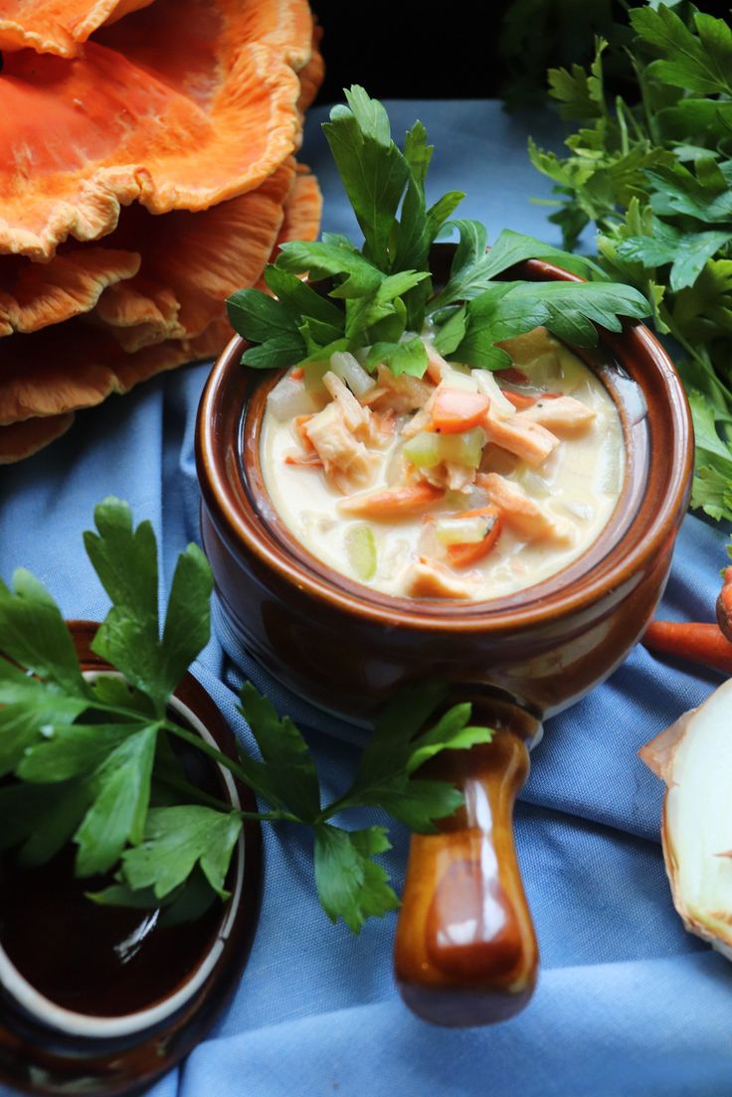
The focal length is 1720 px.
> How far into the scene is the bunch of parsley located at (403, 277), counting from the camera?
Roughly 43.2 centimeters.
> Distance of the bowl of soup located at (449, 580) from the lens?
Approximately 39.9 centimeters.
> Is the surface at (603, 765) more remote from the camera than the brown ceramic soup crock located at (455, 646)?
yep
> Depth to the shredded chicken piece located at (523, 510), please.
Estimated at 40.9 centimeters.
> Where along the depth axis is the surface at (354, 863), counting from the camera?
39.1 centimeters from the camera.
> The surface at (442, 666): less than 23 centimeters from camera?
nope
